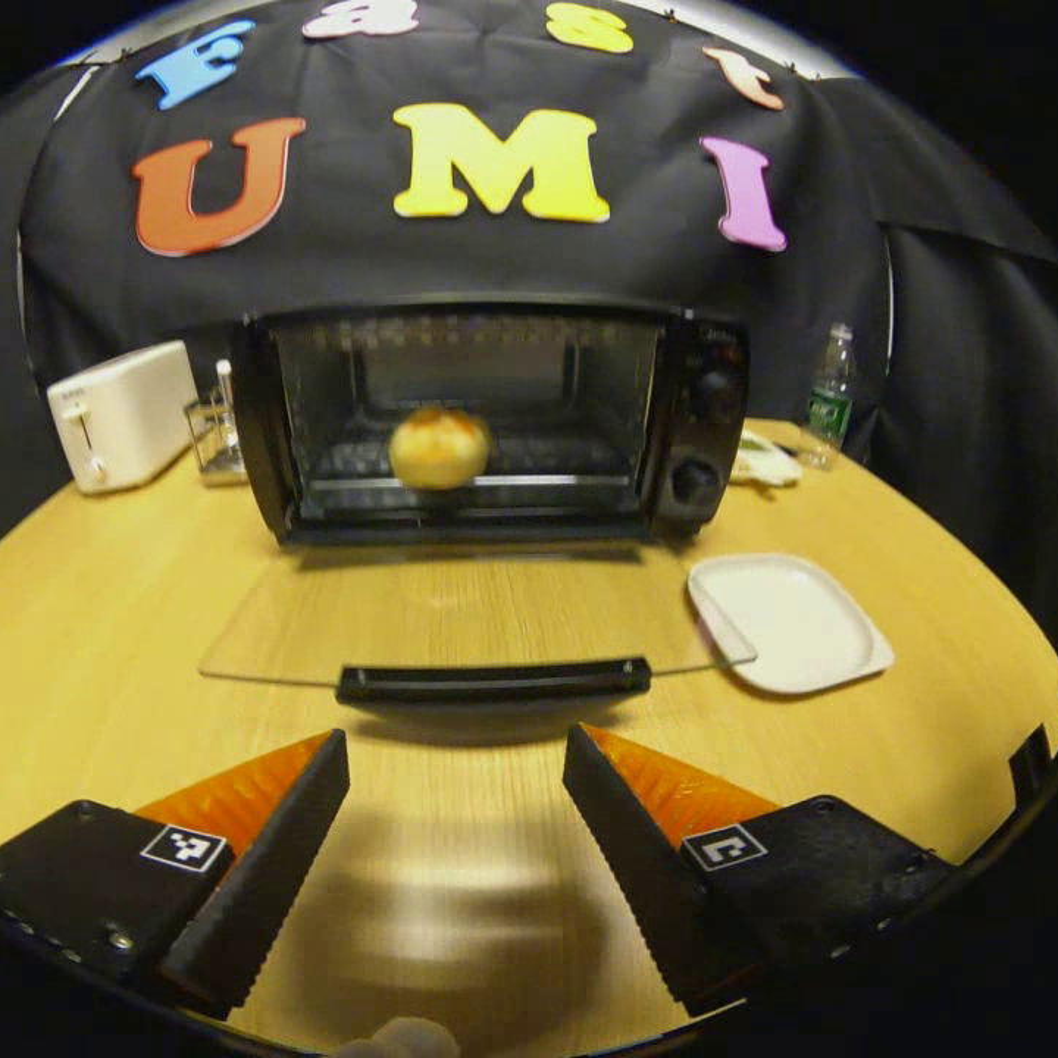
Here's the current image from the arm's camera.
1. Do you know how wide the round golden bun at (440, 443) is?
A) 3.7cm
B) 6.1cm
B)
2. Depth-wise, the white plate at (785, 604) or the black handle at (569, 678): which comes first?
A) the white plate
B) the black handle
B)
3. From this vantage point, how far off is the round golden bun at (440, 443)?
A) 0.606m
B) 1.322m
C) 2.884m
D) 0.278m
D)
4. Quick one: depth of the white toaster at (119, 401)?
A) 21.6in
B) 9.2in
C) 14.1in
C)
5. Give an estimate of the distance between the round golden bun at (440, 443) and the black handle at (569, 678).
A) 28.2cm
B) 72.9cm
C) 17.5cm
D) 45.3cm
C)
